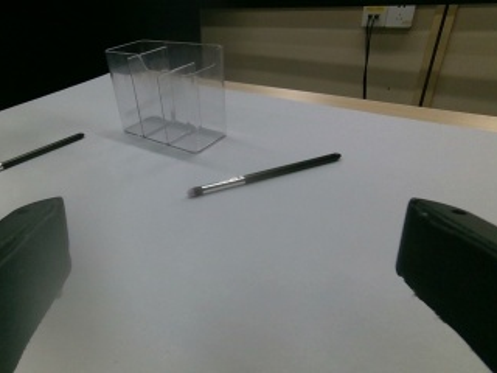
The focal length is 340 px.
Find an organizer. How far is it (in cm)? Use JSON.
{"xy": [166, 73], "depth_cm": 33.1}
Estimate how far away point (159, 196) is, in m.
0.303
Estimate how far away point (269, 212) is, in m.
0.270
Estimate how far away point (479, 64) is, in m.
1.175
